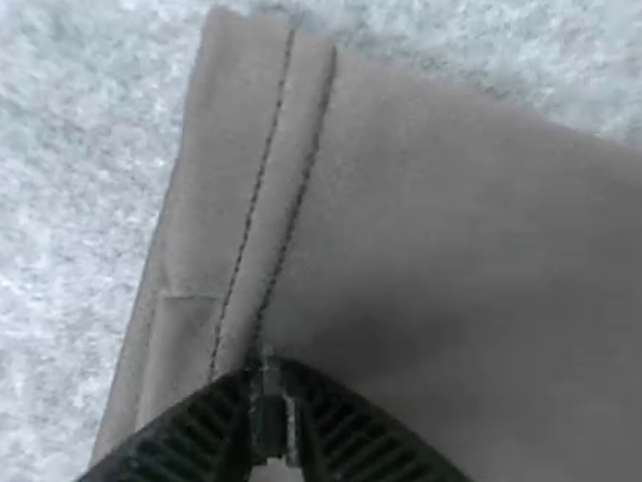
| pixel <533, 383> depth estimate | 4.8 inches |
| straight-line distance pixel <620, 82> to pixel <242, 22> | 2.5 inches |
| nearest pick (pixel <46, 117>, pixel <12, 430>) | Pixel <46, 117> |
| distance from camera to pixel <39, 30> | 4.2 inches |
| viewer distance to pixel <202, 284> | 4.5 inches |
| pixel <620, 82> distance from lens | 4.5 inches |
